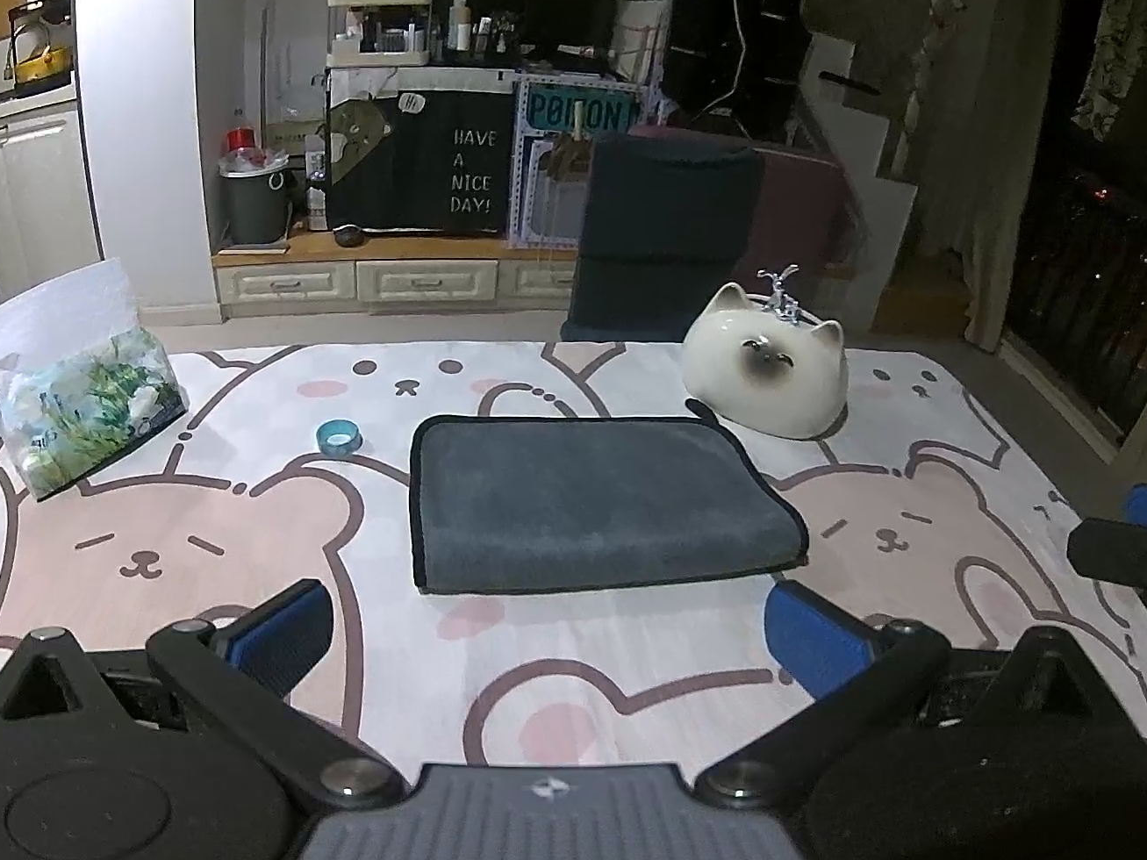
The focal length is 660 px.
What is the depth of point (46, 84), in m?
1.468
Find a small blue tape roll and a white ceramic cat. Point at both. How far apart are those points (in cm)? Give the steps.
Small blue tape roll: pixel (338, 436), depth ≈ 55.7 cm
White ceramic cat: pixel (766, 377), depth ≈ 60.0 cm
Offset across the image ≈ 39.6 cm
Depth offset = 60.0 - 55.7 = 4.3 cm
Straight-line distance = √(offset across the image² + depth offset²) = √(39.6² + 4.3²) = 39.8 cm
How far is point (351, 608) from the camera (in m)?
0.424
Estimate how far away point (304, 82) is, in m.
2.074
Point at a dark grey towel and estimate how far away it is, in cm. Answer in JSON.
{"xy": [595, 505], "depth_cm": 51.4}
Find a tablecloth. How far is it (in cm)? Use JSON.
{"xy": [156, 548], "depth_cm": 43.6}
